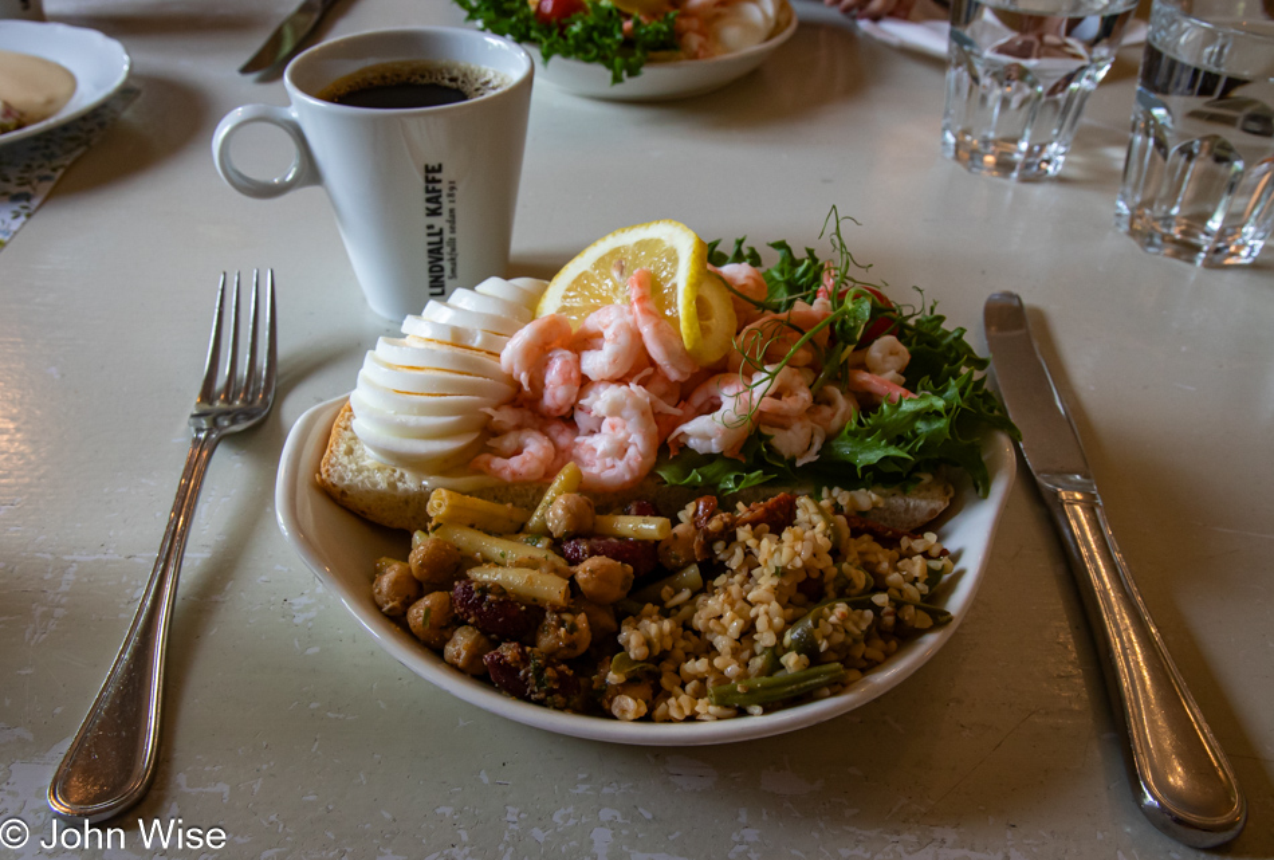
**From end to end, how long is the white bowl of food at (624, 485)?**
22.8 centimetres

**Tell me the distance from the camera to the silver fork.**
31.2 centimetres

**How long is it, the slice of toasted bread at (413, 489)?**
19.9 centimetres

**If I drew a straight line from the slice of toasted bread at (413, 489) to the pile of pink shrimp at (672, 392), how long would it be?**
8.9 centimetres

